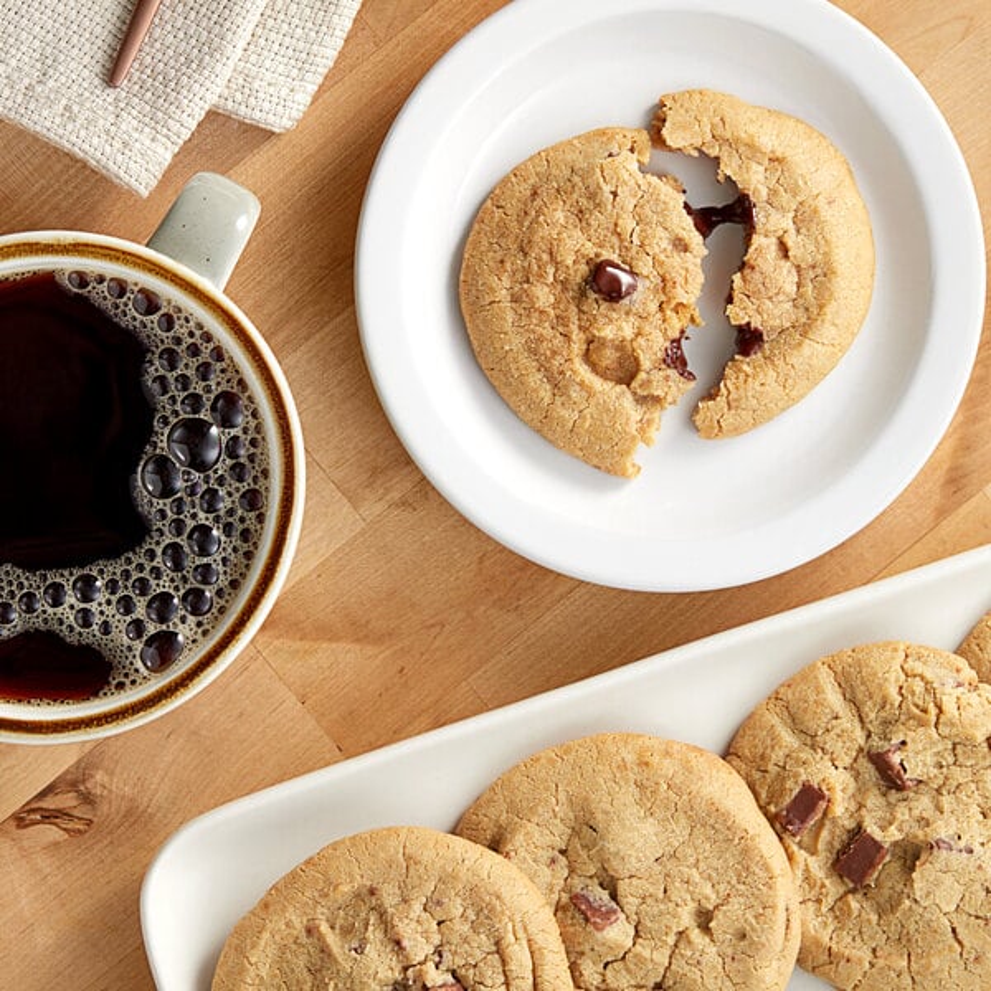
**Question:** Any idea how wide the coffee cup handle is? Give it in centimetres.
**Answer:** In reality, the coffee cup handle is 2 cm wide.

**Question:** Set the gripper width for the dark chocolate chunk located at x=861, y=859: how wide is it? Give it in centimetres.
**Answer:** The dark chocolate chunk located at x=861, y=859 has a width of 1 cm.

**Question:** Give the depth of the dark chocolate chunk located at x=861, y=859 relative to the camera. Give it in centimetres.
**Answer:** The range from the camera to the dark chocolate chunk located at x=861, y=859 is 46 cm.

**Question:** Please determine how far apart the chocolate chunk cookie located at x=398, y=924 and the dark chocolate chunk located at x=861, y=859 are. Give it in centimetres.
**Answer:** From the chocolate chunk cookie located at x=398, y=924 to the dark chocolate chunk located at x=861, y=859 it is 11 cm.

